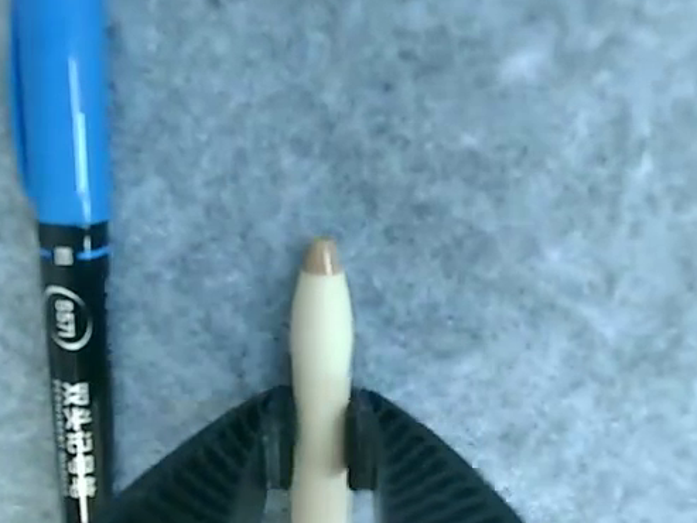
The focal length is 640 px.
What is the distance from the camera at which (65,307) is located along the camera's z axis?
103mm

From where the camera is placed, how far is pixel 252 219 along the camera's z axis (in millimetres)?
109

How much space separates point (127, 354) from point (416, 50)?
73 mm

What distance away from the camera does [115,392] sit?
0.12 meters

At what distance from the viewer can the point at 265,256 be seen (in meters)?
0.11

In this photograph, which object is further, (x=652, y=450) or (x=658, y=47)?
(x=652, y=450)

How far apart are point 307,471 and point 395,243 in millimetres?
43

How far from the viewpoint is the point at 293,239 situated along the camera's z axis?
110mm

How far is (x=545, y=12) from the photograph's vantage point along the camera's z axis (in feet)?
0.33

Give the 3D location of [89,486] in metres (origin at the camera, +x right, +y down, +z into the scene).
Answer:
(-0.047, 0.041, 0.113)

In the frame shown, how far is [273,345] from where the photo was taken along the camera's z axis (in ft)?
0.38

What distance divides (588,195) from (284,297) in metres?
0.05

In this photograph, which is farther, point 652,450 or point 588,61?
point 652,450

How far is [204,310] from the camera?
0.11 metres

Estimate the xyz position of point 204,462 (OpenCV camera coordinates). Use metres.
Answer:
(-0.022, 0.031, 0.098)

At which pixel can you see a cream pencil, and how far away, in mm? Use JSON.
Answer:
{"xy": [321, 318], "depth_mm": 108}

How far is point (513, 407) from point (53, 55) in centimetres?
9.6
